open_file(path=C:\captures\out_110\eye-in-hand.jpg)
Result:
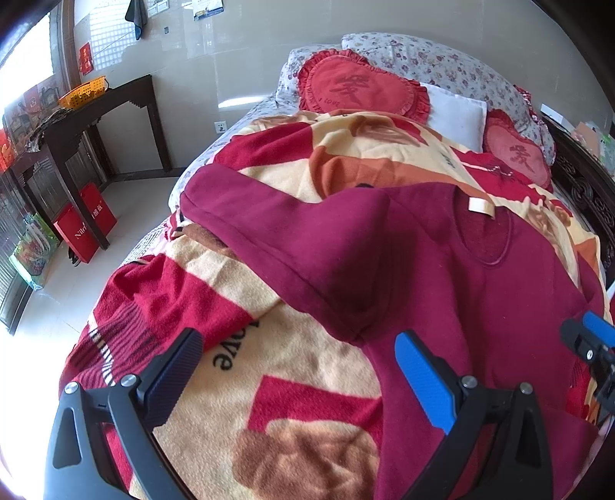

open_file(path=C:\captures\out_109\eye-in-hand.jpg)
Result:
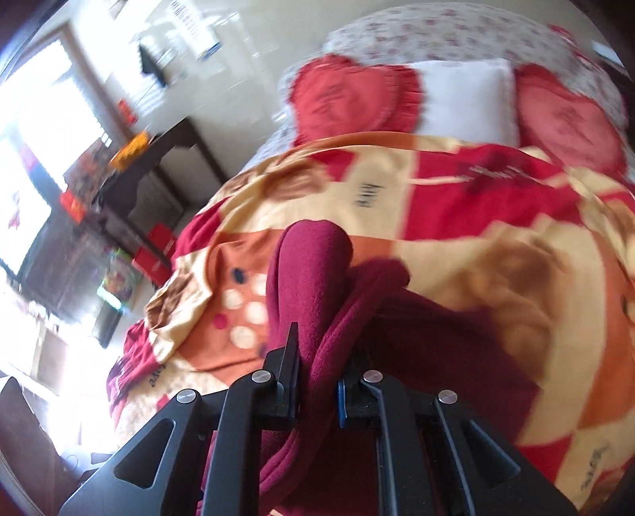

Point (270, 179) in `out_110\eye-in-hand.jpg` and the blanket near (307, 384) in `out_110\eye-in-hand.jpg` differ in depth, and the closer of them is the blanket near (307, 384) in `out_110\eye-in-hand.jpg`.
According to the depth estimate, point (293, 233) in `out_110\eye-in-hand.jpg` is 8.2 inches from the camera.
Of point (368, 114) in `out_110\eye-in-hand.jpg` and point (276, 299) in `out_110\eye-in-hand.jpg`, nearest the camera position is point (276, 299) in `out_110\eye-in-hand.jpg`.
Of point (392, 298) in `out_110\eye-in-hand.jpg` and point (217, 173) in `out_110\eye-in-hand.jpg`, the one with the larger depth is point (217, 173) in `out_110\eye-in-hand.jpg`.
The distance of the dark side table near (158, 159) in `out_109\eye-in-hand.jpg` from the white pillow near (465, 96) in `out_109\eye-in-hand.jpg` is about 63.2 inches.
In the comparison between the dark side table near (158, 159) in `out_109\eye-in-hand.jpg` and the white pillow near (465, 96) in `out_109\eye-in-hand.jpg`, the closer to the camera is the white pillow.
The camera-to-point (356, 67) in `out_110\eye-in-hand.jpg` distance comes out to 22.4 inches.
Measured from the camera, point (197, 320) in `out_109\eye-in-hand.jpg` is 13.6 inches away.
